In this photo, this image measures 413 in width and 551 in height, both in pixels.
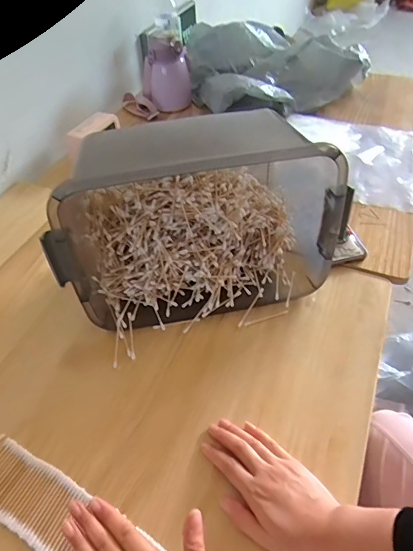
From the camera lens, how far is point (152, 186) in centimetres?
58.3

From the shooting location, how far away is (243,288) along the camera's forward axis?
24.63 inches

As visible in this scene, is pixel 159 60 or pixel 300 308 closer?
pixel 300 308

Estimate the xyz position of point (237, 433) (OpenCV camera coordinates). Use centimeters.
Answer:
(3.8, 19.1, 48.2)

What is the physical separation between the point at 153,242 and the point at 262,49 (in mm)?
725

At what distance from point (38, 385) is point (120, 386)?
0.11 meters

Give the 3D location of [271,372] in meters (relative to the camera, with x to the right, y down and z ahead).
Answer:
(0.092, 0.138, 0.562)

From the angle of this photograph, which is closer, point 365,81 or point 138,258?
point 138,258

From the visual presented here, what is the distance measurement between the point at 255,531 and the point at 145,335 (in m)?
0.29

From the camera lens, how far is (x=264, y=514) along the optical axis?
413 millimetres

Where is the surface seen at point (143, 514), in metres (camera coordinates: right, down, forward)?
(-0.070, 0.268, 0.448)

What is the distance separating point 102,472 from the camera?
18.85 inches

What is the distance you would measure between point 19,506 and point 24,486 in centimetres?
2.1

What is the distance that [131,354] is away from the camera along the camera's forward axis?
0.57m

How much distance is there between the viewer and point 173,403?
0.53 meters

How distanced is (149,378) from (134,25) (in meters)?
1.03

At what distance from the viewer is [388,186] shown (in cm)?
80.8

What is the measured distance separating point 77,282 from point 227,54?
2.626ft

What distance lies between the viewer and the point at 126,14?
1078mm

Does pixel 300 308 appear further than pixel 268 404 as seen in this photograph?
Yes

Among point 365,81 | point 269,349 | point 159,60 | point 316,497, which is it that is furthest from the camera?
point 365,81

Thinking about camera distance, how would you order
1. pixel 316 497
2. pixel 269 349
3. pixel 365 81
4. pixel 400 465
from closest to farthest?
1. pixel 316 497
2. pixel 400 465
3. pixel 269 349
4. pixel 365 81

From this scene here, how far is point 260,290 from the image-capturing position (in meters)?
0.63
